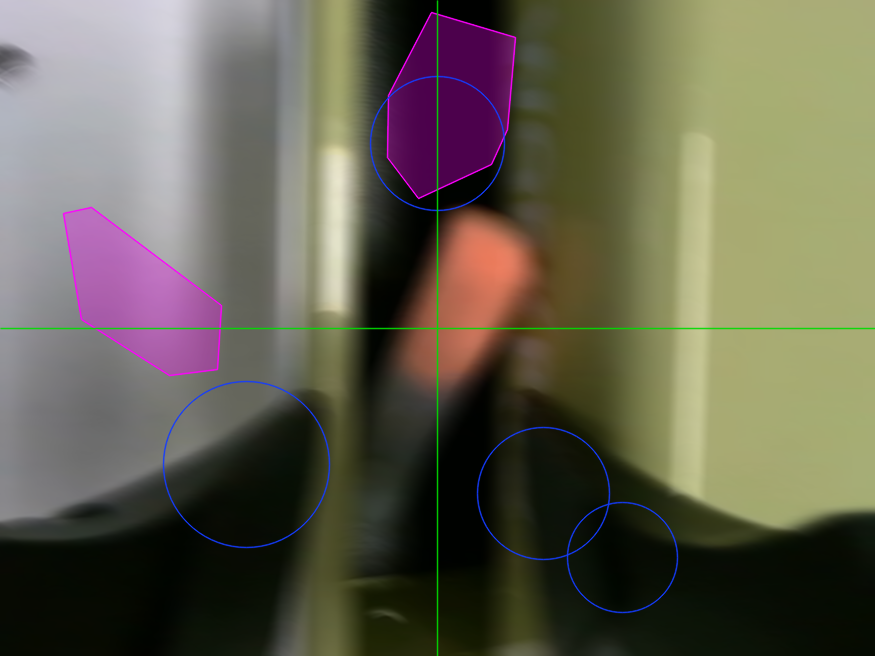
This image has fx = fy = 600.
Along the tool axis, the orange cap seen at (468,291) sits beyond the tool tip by 2.1 cm.
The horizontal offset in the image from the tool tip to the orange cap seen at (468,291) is 1.2 cm to the right.
